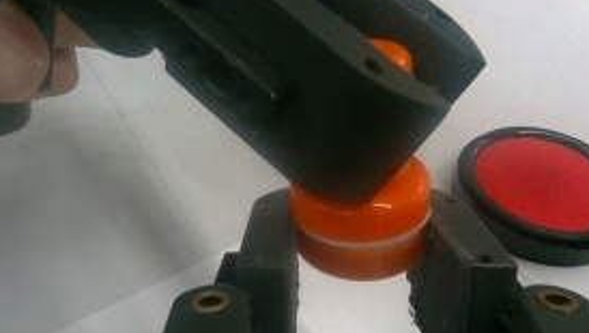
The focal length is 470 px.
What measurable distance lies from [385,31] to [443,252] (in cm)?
3.8

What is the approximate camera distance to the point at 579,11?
324 millimetres

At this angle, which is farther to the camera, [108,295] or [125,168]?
[125,168]

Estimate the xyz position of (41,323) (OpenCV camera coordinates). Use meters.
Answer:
(-0.083, 0.052, 0.152)

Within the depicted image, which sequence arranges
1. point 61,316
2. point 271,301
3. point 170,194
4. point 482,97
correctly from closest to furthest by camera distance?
point 271,301 → point 61,316 → point 170,194 → point 482,97

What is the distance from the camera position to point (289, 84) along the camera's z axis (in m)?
0.062

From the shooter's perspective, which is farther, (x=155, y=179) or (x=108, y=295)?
(x=155, y=179)

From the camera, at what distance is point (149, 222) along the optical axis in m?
0.184

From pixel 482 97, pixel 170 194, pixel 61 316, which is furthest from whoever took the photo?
pixel 482 97

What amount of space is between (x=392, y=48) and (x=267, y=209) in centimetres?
3.5

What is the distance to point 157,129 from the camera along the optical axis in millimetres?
227

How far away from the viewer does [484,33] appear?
0.982 feet

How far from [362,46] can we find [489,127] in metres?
0.187

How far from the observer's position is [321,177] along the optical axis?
7.0 cm

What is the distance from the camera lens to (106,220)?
18.5cm

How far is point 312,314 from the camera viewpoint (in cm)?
15.2

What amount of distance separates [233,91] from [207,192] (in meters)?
0.137

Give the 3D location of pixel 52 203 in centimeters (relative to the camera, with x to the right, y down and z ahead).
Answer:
(-9.8, 1.5, 19.2)

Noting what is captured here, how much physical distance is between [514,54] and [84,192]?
0.247 m

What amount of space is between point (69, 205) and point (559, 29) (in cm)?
30.6

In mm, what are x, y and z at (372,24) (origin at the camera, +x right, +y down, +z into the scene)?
(14, -24, 81)

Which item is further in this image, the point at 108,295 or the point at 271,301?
the point at 108,295

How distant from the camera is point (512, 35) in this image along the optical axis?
0.298 m
